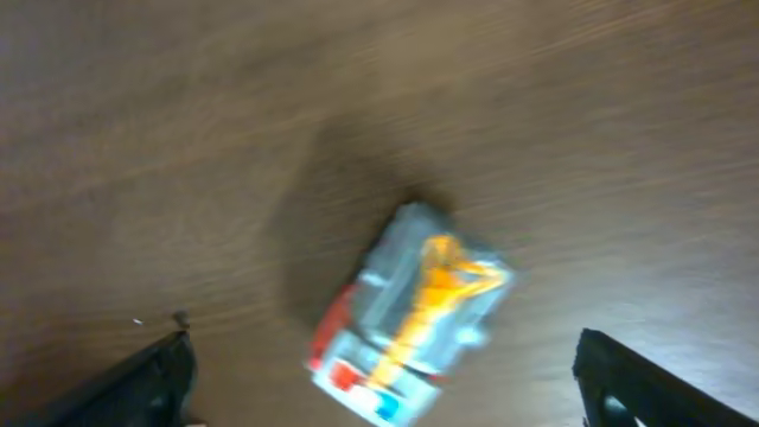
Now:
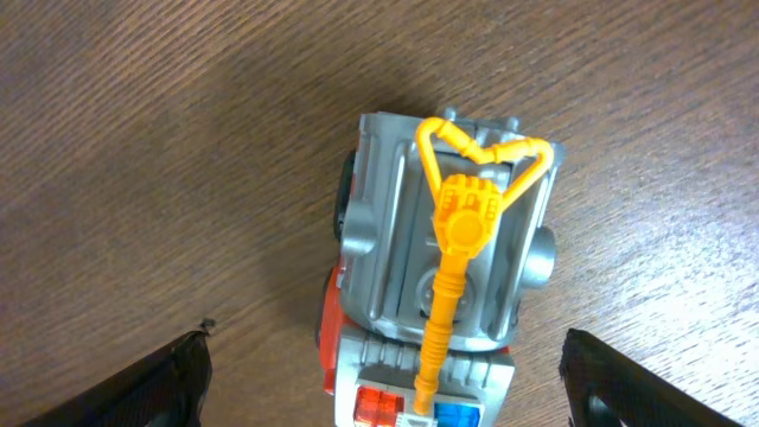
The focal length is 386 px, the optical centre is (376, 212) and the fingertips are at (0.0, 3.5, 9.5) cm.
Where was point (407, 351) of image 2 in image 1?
[375, 351]
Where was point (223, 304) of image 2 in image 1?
[250, 286]
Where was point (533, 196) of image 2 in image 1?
[486, 296]
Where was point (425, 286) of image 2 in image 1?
[400, 319]
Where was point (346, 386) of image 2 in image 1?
[329, 358]
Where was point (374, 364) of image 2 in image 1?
[351, 351]
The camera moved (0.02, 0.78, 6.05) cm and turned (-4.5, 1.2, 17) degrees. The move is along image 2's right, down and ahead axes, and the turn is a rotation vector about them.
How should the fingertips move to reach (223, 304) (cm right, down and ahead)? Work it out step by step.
In image 1: (250, 286)
Lens distortion: small
Corrected for the turn = (250, 286) rotated by (4.5, -1.2, -17) degrees = (266, 290)
Parallax in x = 266 − 223 = 43 px
Pixels from centre = 266 − 376 = -110 px
Depth = (focal length × move right − pixels from centre × move ahead) / parallax = (386 × 0.02 − (-110) × 6.05) / 43 = (7.72 − (-665.5)) / 43 = 673.22 / 43 = 15.7 cm
Right of the camera = (x − centre x) × depth / focal length = (223 − 376) × 15.7 / 386 = -6.2 cm
Down from the camera = (y − centre y) × depth / focal length = (304 − 212) × 15.7 / 386 = 3.7 cm
Offset = (right, down, depth) − fingertips = (-6.2, 3.7, 15.7) − (0.0, 3.5, 9.5) = (-6.2, 0.2, 6.2) cm
Is that point where the fingertips would close? no
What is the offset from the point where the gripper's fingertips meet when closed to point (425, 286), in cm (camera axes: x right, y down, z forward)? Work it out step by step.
In image 1: (400, 319)
Lens distortion: small
Corrected for the turn = (400, 319) rotated by (4.5, -1.2, -17) degrees = (417, 277)
Parallax in y = 277 − 286 = -9 px, too small to triangulate
Depth ≈ 9.9 cm
Right of the camera = (x − centre x) × depth / focal length = (425 − 376) × 9.9 / 386 = 1.3 cm
Down from the camera = (y − centre y) × depth / focal length = (286 − 212) × 9.9 / 386 = 1.9 cm
Offset = (right, down, depth) − fingertips = (1.3, 1.9, 9.9) − (0.0, 3.5, 9.5) = (1.3, -1.6, 0.4) cm
Is that point where the fingertips would close? maybe
